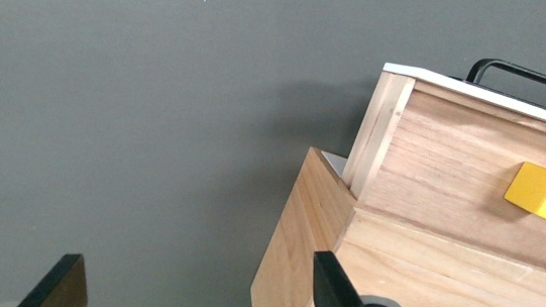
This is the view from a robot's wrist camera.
Q1. Along the approach vector, what's the offset from the TCP to the block at (527,192)?
A1. 10.4 inches.

Q2. The block at (527,192) is on the left or the right of the end effector?
A2. Right.

